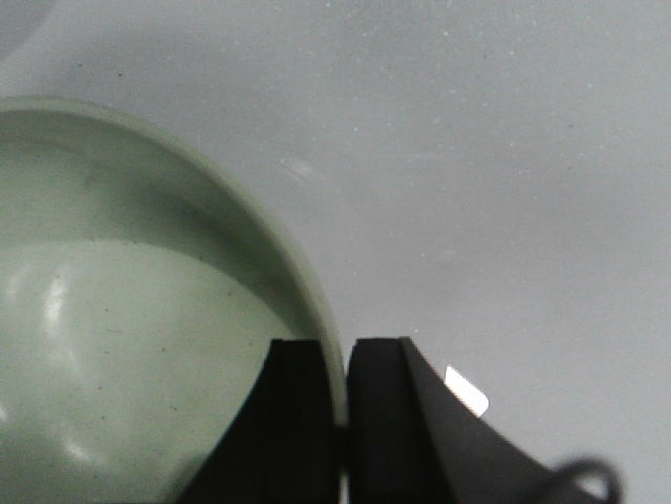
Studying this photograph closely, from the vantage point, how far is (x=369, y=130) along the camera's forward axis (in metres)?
0.163

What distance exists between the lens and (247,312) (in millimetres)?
150

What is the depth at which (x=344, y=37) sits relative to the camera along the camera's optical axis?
0.161m

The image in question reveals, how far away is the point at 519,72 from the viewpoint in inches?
6.18

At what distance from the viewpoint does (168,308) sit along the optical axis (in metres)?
0.151

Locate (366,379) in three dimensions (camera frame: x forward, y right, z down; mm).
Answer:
(98, 6, 26)

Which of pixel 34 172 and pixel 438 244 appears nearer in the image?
pixel 34 172

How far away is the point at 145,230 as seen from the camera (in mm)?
149

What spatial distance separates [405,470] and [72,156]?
11.5 cm

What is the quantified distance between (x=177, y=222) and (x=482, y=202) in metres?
0.093

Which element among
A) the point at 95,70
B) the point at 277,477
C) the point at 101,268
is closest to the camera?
the point at 277,477

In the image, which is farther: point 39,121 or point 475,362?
point 475,362

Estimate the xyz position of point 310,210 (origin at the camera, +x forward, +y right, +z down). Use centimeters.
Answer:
(16.8, -0.7, -1.0)

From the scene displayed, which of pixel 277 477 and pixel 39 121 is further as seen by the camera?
pixel 39 121

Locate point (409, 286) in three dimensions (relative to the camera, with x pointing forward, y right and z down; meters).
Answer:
(0.168, 0.025, 0.015)

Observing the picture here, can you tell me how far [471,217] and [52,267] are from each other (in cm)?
12.6

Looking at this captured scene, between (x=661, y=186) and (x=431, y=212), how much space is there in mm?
68

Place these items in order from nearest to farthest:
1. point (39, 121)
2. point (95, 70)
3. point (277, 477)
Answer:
point (277, 477)
point (39, 121)
point (95, 70)

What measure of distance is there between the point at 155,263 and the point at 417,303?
8.2 centimetres

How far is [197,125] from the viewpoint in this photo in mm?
168

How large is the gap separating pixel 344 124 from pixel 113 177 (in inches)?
2.76

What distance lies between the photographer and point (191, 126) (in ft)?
0.551

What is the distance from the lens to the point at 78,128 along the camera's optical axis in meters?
0.134
